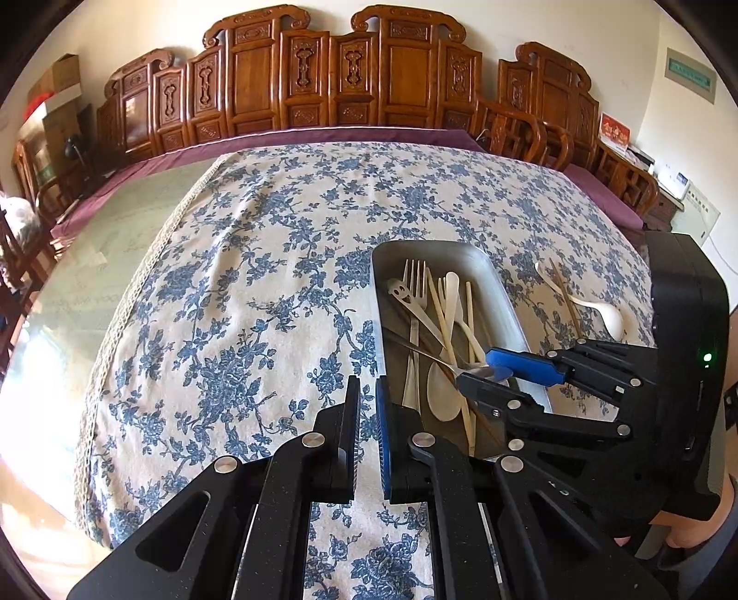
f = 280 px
- Guess how far point (236, 429) is from the lens.
(A) 105 mm
(B) 204 mm
(C) 768 mm
(D) 396 mm
- (B)
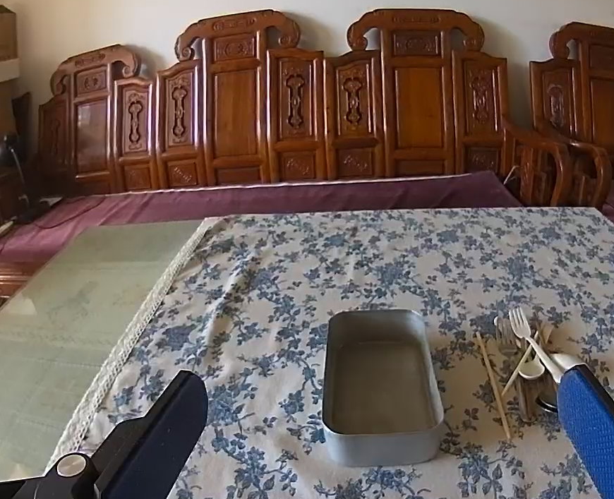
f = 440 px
- Guess how far point (185, 203) is from the lens.
(A) 1541 mm
(B) 2700 mm
- (A)
